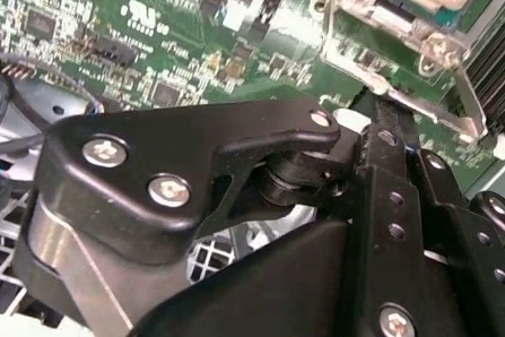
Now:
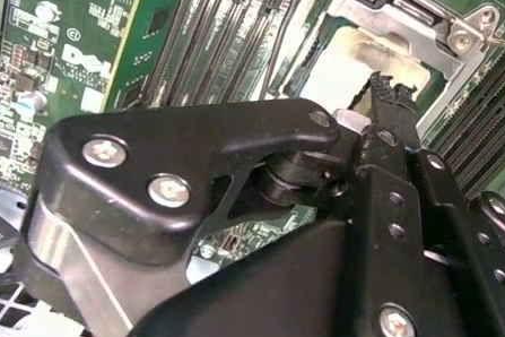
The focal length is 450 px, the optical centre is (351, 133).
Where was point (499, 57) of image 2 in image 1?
out of view
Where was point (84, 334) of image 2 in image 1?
hidden
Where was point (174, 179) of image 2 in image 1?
on the gripper
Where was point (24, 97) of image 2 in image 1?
out of view
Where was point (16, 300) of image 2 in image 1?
hidden
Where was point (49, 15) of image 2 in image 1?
out of view
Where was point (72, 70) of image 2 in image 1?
out of view
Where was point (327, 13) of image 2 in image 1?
out of view
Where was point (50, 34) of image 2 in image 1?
out of view
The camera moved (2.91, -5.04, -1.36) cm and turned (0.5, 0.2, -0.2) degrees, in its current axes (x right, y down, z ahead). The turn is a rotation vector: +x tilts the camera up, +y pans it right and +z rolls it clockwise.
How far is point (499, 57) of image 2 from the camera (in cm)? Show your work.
Same point in image 1: out of view, so can't triangulate
Depth ~ 18.3 cm
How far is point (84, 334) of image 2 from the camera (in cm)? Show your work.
Same point in image 1: hidden, so can't triangulate
Depth ~ 24.9 cm
